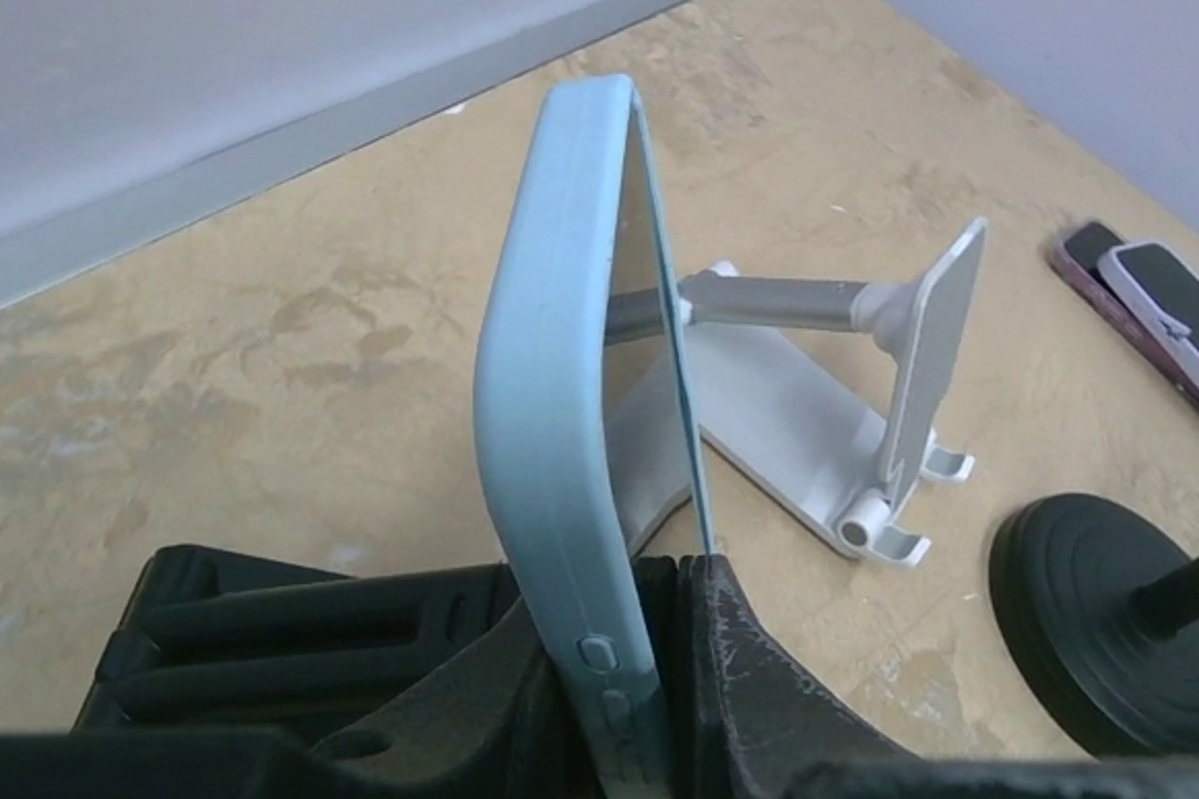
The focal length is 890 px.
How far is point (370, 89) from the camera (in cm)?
35.3
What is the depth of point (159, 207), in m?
0.273
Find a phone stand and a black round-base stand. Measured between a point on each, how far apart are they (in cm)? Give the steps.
Phone stand: at (836, 459), depth ≈ 31.3 cm
Black round-base stand: at (1152, 694), depth ≈ 29.7 cm
Difference across the image ≈ 13.1 cm
Depth difference = 31.3 − 29.7 = 1.6 cm
Straight-line distance = √(difference across the image² + depth difference²) = √(13.1² + 1.6²) = 13.2 cm
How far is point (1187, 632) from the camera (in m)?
0.322
